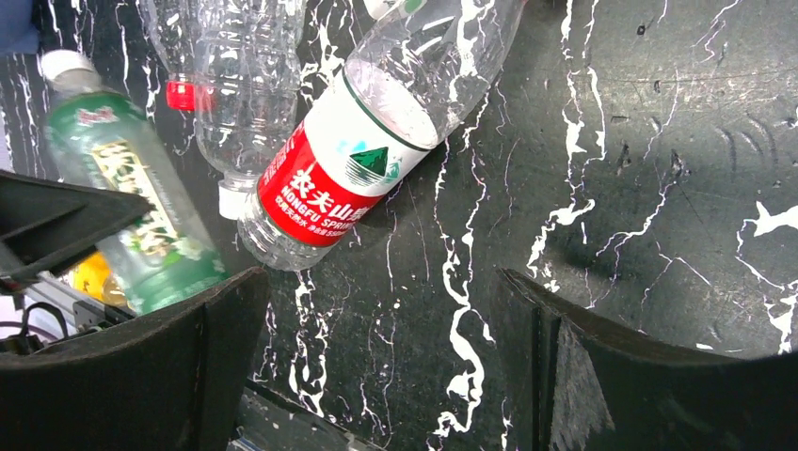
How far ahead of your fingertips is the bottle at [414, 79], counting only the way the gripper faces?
8 cm
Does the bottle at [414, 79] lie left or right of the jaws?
Right
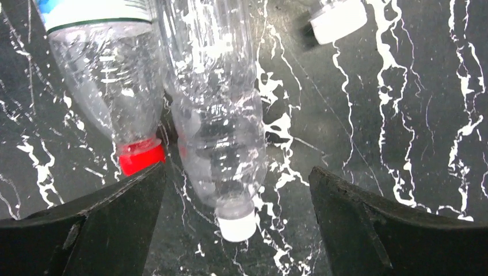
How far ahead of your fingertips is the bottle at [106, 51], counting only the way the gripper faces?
5 cm
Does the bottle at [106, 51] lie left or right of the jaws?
Left
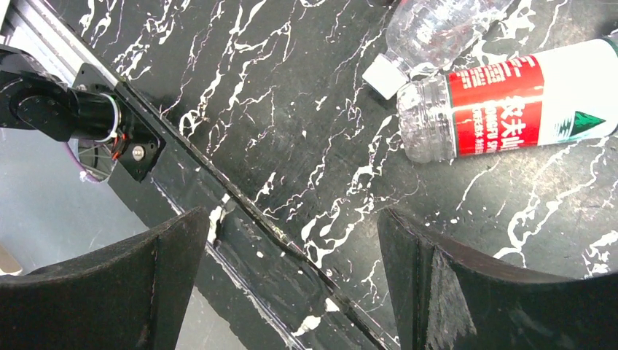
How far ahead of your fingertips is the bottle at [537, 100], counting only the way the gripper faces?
7 cm
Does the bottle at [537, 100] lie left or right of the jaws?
Right
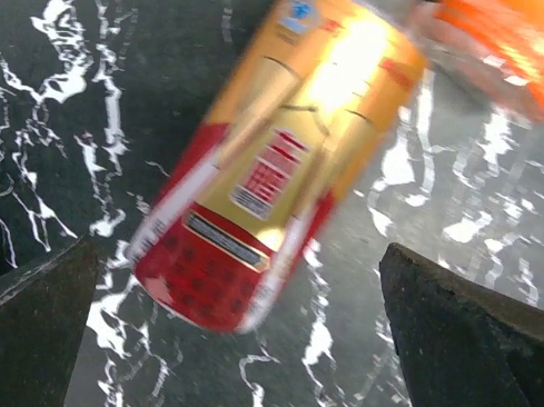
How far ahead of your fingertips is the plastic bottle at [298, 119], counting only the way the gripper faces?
5 cm
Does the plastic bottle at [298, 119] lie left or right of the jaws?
Right
